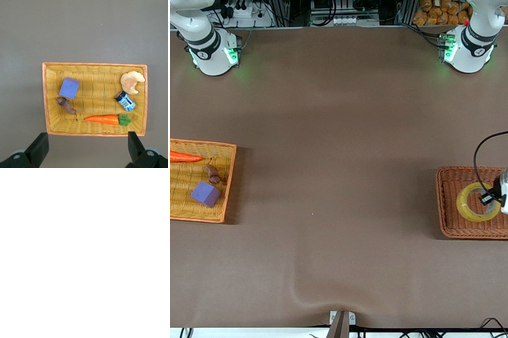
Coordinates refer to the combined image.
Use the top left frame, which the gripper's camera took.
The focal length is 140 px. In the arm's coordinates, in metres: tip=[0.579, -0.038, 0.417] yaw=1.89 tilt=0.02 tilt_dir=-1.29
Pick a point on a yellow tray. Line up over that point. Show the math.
Yellow tray: at (45, 101)
Where the gripper would land: (96, 87)
Error right in the picture ≈ -0.196 m
Error up in the picture ≈ -0.044 m
Picture right, in the arm's axes = (cos(yaw), sin(yaw)) = (cos(1.89), sin(1.89)) = (-0.314, 0.949)
Picture up, in the arm's axes = (-sin(yaw), cos(yaw)) = (-0.949, -0.314)
Move = error right × picture right + error up × picture up = -0.196 × (-0.314, 0.949) + (-0.044) × (-0.949, -0.314) = (0.103, -0.172) m
New position = tip + move = (0.579, -0.038) + (0.103, -0.172) = (0.682, -0.210) m
Distance to move = √(0.103² + (-0.172)²) = 0.200 m
Lined up before moving (within 0.02 m)? 0.200 ≥ 0.02, so no
